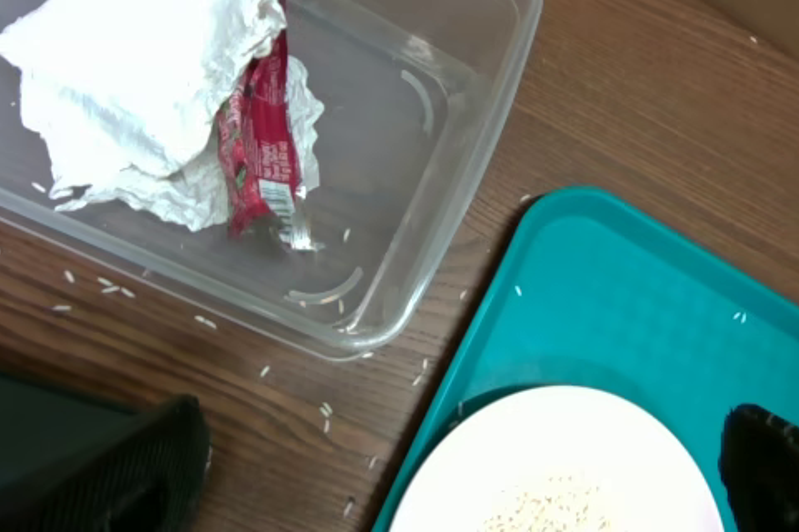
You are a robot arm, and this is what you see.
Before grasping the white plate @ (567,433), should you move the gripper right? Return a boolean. True
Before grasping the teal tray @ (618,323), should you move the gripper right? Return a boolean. True
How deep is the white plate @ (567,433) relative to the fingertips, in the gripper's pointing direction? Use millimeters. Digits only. 142
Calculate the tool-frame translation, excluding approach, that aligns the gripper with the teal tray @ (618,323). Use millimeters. right: 92 and down: 120
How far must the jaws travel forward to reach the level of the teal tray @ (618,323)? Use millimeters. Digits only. 199
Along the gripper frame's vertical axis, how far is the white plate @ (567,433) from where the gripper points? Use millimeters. down: 151
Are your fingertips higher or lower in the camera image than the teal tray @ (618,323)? Lower
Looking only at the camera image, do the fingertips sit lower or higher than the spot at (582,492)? Higher
